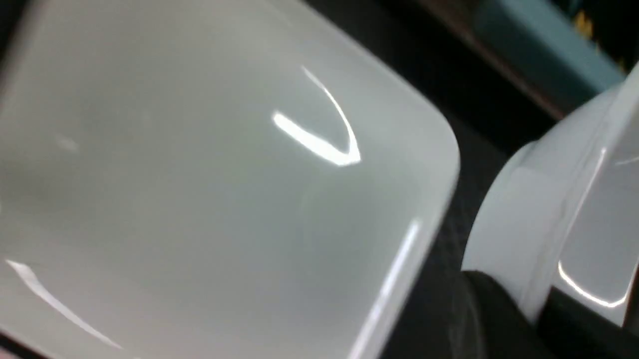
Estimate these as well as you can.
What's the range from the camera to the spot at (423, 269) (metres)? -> roughly 0.302 metres
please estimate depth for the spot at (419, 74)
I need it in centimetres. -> roughly 30.6 centimetres
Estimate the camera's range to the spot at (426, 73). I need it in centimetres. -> roughly 30.6 centimetres
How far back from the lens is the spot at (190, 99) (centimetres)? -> roughly 28.5 centimetres
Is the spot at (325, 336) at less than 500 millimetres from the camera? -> yes
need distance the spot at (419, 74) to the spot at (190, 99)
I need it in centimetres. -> roughly 15.0 centimetres
